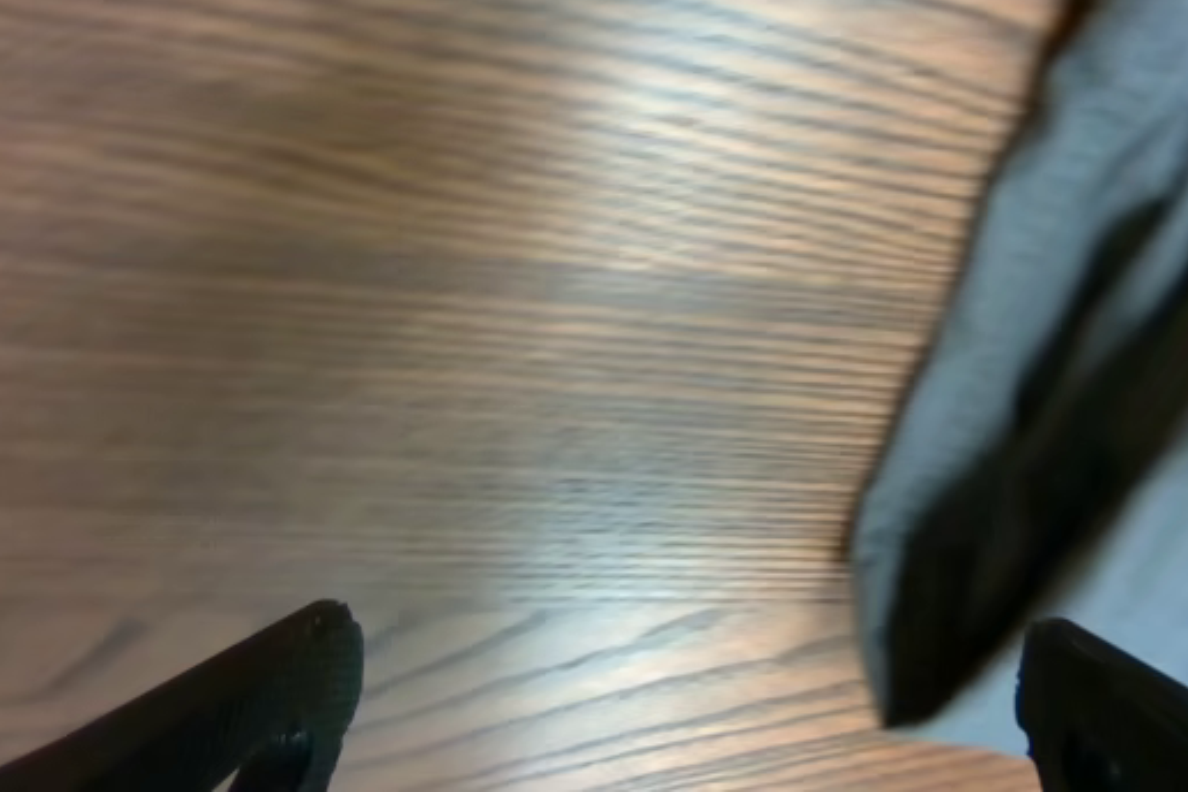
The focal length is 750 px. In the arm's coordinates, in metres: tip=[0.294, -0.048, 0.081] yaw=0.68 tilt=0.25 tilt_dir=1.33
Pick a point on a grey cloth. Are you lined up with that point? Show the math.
Grey cloth: at (1150, 480)
Where the gripper would land: (616, 405)
Gap right in the image ≈ 0.149 m
Gap up in the image ≈ -0.029 m
Image right, in the arm's axes = (cos(yaw), sin(yaw)) = (cos(0.68), sin(0.68)) = (0.778, 0.629)
Image up, in the arm's axes = (-sin(yaw), cos(yaw)) = (-0.629, 0.778)
Move = gap right * image right + gap up * image up = 0.149 * (0.778, 0.629) + (-0.029) * (-0.629, 0.778) = (0.134, 0.071) m
New position = tip + move = (0.294, -0.048) + (0.134, 0.071) = (0.428, 0.023) m
Distance to move = sqrt(0.134^2 + 0.071^2) = 0.152 m
Lined up (within 0.02 m)? 0.152 >= 0.02, so no
